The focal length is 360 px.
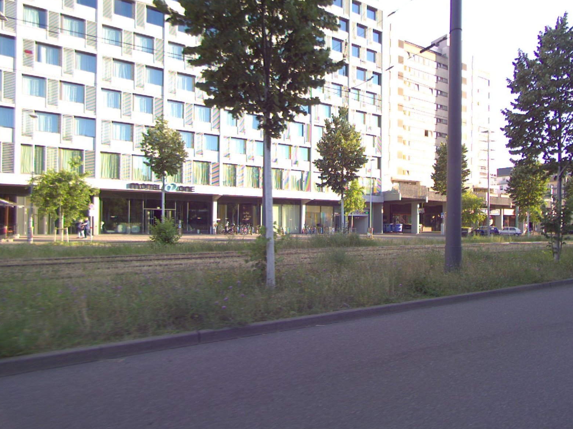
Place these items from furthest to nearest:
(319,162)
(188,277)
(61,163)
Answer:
1. (61,163)
2. (319,162)
3. (188,277)

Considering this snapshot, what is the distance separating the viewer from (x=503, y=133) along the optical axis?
38.7 ft

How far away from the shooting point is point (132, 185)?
3464 cm

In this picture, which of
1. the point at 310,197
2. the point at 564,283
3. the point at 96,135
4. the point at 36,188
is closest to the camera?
the point at 564,283

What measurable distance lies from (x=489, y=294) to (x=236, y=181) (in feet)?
113

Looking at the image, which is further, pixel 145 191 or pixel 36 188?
pixel 145 191

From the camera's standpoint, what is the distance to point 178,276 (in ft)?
24.5

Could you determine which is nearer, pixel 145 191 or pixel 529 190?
pixel 529 190

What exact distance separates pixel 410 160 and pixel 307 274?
2669 inches

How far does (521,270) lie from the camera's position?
8205 millimetres

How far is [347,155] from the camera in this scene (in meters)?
19.7

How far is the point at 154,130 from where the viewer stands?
15.6m

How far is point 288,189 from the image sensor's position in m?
42.7

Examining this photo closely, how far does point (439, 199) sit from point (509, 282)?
54.9 meters

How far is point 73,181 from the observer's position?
25538 mm

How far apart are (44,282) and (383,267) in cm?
667

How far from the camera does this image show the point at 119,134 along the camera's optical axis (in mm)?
34354

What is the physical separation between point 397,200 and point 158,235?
47.4 m

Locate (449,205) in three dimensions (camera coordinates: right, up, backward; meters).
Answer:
(3.94, 0.21, -8.59)

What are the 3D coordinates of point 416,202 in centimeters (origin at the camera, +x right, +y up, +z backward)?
(1965, 172, -5375)

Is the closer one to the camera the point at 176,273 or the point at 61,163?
the point at 176,273

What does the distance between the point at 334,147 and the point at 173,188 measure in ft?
69.2

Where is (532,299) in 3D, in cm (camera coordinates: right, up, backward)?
(459, -153, -657)
